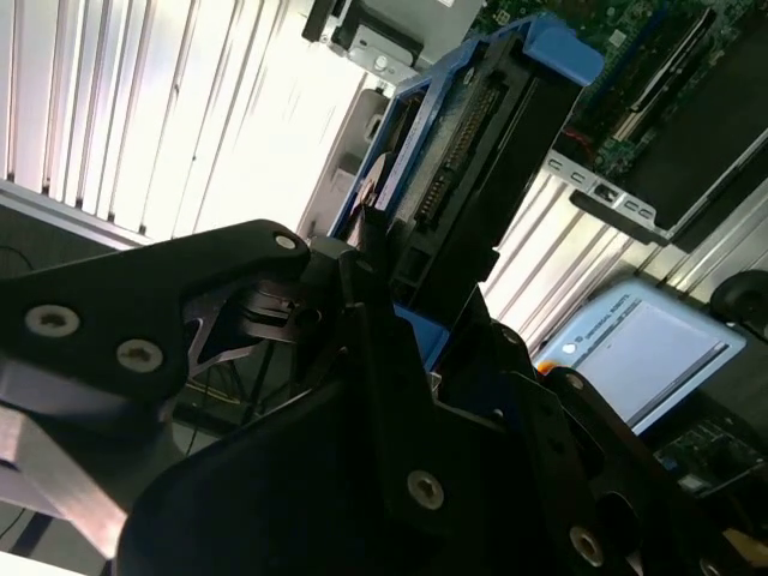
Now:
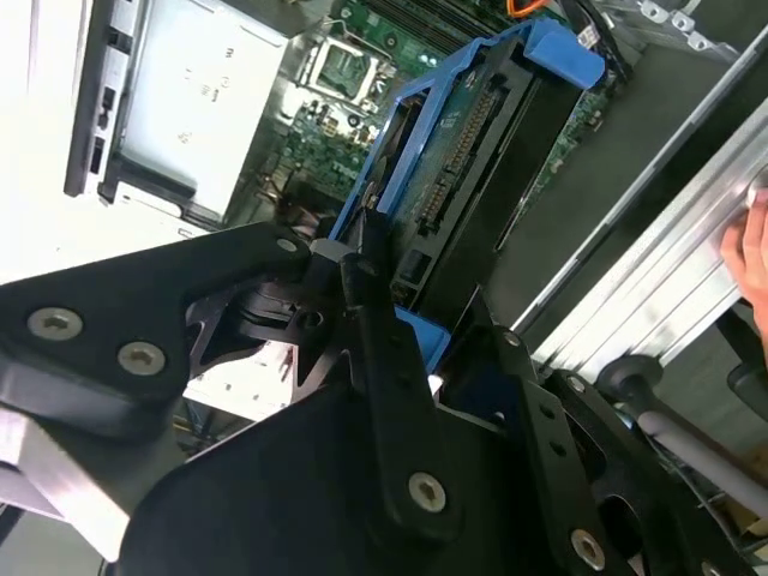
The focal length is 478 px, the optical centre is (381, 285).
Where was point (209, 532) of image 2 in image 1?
on the gripper
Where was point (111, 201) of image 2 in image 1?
[346, 47]
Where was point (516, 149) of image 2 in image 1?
moved
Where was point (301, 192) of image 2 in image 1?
hidden
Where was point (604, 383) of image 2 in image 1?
[717, 302]
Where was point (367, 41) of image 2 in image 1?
out of view
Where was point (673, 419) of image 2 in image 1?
out of view
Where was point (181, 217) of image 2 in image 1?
[411, 67]
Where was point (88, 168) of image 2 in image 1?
[330, 11]
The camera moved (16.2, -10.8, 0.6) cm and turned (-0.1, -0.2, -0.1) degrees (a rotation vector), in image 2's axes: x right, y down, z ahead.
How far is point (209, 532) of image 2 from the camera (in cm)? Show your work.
In image 1: it moves with the camera, so can't triangulate
Estimated depth ≈ 5.5 cm
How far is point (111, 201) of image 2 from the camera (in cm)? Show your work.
In image 1: (346, 47)
Lens distortion: small
Without the rotation = (346, 47) rotated by (0.1, 0.2, 0.1) degrees = (348, 46)
Parallax in x = 348 − 111 = 237 px
Pixels from centre = 348 − 381 = -33 px
Depth = (focal length × move right − pixels from centre × move ahead) / parallax = (478 × 16.2 − (-33) × 0.6) / 237 = (7743.6 − (-19.8)) / 237 = 7763.4 / 237 = 32.8 cm
